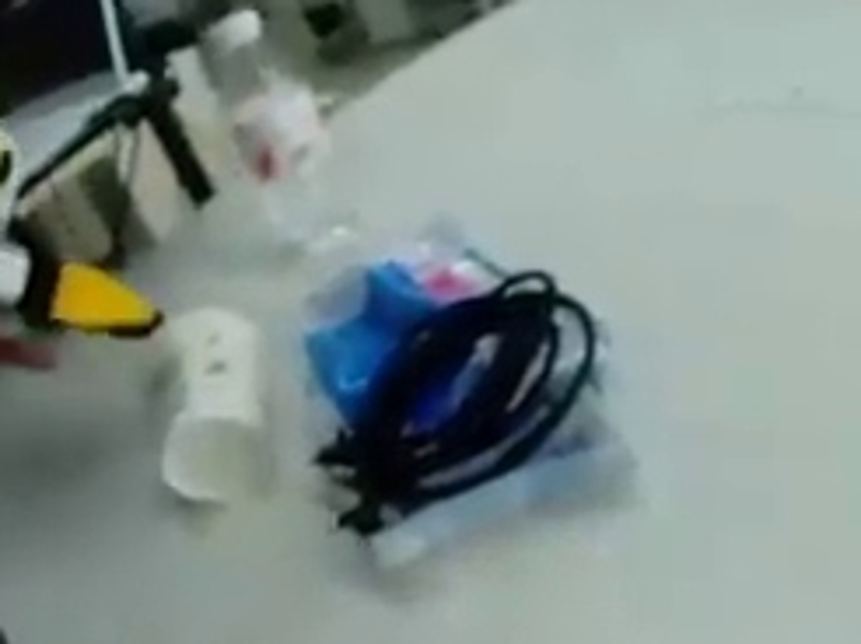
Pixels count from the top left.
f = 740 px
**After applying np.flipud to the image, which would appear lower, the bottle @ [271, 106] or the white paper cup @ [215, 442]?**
the bottle

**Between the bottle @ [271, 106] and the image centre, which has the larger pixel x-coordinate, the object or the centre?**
the centre

